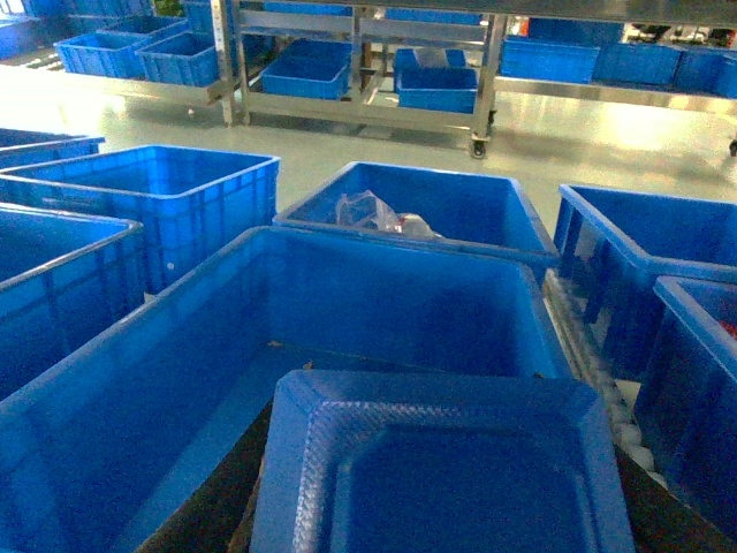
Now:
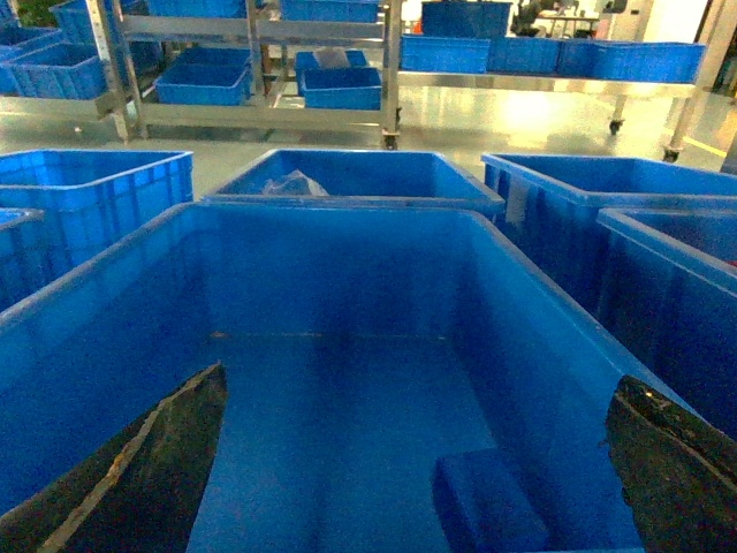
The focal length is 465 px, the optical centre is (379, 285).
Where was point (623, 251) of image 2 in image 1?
[674, 326]
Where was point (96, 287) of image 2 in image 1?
[170, 313]
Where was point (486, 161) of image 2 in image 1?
[562, 194]
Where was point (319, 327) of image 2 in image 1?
[365, 351]
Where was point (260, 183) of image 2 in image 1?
[335, 198]
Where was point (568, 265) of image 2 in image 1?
[621, 323]
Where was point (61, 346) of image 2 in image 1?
[136, 364]
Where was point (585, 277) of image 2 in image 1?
[637, 339]
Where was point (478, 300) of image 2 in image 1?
[512, 356]
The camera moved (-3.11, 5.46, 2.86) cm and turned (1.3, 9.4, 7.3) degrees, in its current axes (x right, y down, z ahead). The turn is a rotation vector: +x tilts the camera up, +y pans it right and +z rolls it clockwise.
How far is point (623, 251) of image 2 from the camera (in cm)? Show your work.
Match in image 1: (674, 326)
Lens distortion: small
Without the rotation = (674, 326) rotated by (-1.3, -9.4, -7.3) degrees = (580, 303)
Shift in y = 303 - 251 = 52 px
Pixels from centre = 303 - 285 = 18 px
Depth = (focal length * move down - pixels from centre * move ahead) / shift = (465 * 5.46 - 18 * 2.86) / 52 = (2538.9 - 51.48) / 52 = 2487.42 / 52 = 47.8 cm
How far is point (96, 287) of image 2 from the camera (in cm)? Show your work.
Match in image 1: (170, 313)
Lens distortion: small
Without the rotation = (170, 313) rotated by (-1.3, -9.4, -7.3) degrees = (76, 361)
Shift in y = 361 - 287 = 74 px
Pixels from centre = 361 - 285 = 76 px
Depth = (focal length * move down - pixels from centre * move ahead) / shift = (465 * 5.46 - 76 * 2.86) / 74 = (2538.9 - 217.36) / 74 = 2321.54 / 74 = 31.4 cm
